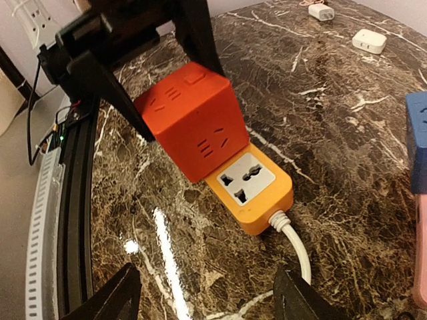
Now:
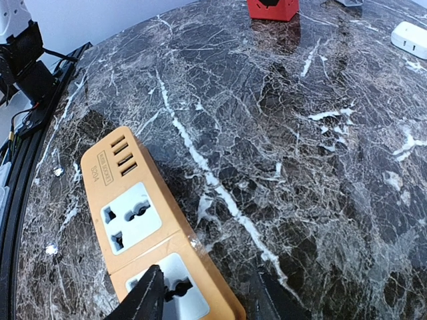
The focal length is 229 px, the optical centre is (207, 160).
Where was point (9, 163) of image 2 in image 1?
[59, 148]
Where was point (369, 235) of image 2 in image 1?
[341, 146]
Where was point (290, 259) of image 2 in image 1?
[300, 160]
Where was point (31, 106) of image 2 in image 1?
[71, 104]
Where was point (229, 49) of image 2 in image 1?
[240, 57]
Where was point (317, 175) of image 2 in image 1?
[307, 120]
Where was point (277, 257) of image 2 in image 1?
[293, 160]
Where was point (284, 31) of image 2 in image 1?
[277, 42]
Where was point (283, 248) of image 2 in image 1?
[295, 155]
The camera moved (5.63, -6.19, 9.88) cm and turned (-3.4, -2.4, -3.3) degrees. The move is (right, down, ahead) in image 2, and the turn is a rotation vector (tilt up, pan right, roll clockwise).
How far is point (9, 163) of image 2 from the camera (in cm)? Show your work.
In image 1: (59, 148)
Lens distortion: too large to triangulate
Depth by eye: about 26.1 cm
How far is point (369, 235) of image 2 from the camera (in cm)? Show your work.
In image 1: (341, 146)
Lens distortion: too large to triangulate
Depth by eye: about 10.5 cm
